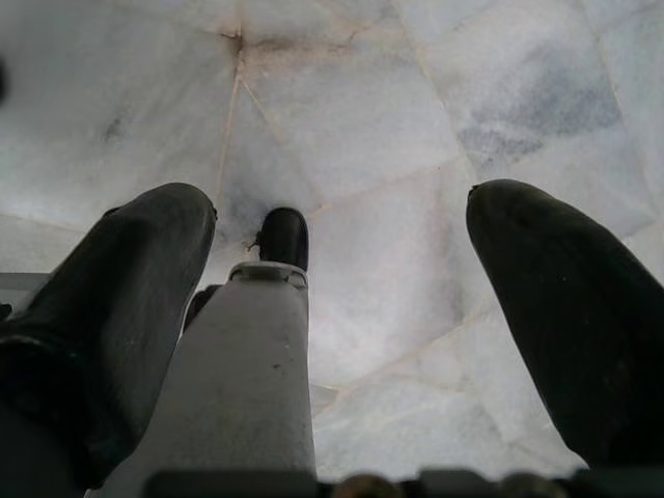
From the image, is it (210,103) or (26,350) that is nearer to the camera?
(26,350)

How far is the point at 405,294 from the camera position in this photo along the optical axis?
2.189 feet

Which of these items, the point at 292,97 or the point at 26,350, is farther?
the point at 292,97

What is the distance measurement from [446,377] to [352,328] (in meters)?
0.180

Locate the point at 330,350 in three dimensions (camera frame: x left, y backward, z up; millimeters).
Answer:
(2, -672, -172)

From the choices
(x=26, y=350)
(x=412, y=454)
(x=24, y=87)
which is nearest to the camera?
(x=26, y=350)

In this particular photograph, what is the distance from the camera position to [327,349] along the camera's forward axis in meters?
0.672

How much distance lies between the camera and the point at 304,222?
25.30 inches

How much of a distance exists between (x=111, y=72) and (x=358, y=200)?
1.289ft

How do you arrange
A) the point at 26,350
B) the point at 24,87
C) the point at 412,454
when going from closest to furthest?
1. the point at 26,350
2. the point at 24,87
3. the point at 412,454

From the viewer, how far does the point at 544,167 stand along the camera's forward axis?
2.165ft

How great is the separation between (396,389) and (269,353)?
0.565m

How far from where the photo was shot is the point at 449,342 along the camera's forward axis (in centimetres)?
68.1

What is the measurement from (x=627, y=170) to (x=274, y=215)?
569 mm

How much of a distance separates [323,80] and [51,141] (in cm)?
39.4

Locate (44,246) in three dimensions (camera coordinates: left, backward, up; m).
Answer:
(0.423, -0.617, -0.006)

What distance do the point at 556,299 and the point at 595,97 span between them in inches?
28.57

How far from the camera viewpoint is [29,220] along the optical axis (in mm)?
610

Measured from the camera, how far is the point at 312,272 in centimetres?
65.6

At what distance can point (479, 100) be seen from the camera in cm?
63.4

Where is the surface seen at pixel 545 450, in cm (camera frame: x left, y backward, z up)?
(-37.2, -72.9, -36.3)

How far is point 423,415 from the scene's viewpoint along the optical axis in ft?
2.290

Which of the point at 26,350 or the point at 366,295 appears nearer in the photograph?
the point at 26,350
